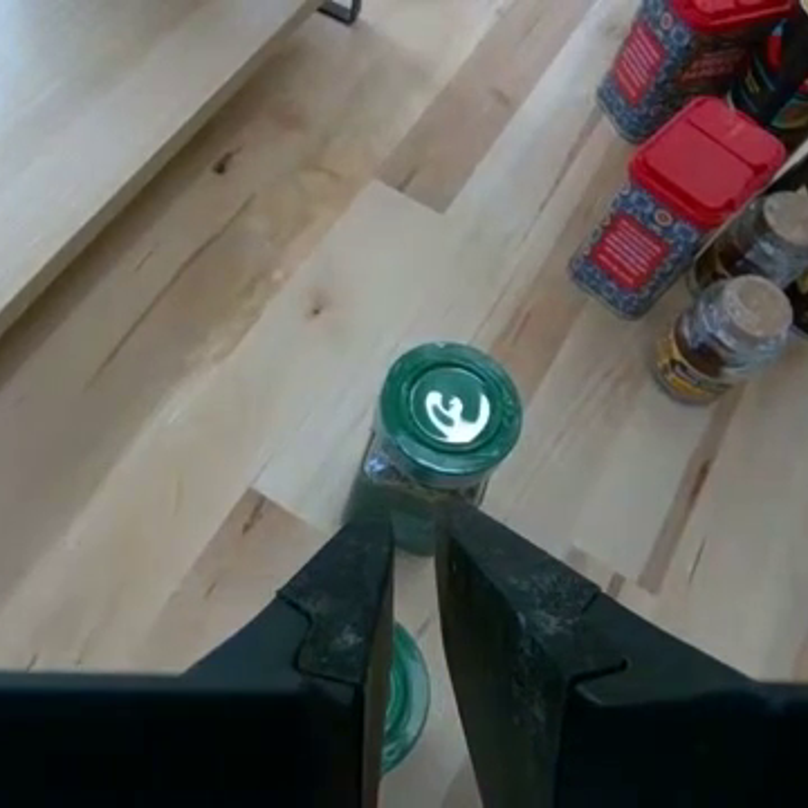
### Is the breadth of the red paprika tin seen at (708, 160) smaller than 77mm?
yes

